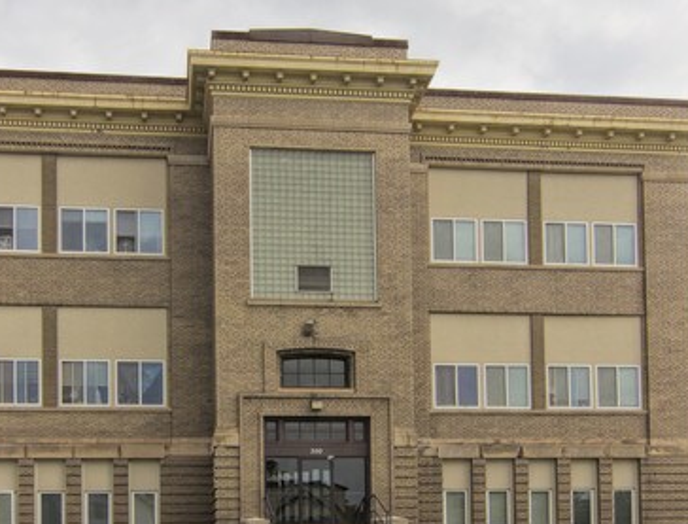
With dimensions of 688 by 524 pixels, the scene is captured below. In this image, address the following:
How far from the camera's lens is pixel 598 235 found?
42913 millimetres

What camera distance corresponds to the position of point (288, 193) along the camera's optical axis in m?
38.1

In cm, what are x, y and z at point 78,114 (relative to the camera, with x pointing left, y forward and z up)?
(795, 3986, 441)

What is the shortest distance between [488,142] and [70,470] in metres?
16.3

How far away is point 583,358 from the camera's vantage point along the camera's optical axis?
4225cm

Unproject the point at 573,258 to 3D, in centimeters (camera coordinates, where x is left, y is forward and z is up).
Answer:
(-732, 4271, 12)

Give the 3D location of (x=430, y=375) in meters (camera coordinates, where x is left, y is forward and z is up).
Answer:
(-2.63, 40.91, -3.47)

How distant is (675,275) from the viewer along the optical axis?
4317 cm

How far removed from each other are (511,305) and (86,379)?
13.3m

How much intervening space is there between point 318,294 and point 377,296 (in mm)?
1682

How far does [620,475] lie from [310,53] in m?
16.4

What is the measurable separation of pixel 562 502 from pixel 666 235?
9239 millimetres

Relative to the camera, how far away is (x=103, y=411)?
3932cm

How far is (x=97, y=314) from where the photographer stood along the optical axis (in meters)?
39.8

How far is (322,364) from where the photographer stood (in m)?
38.1

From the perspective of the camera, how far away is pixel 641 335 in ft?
140

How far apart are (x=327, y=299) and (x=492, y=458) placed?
25.7 ft

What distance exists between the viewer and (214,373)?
125ft
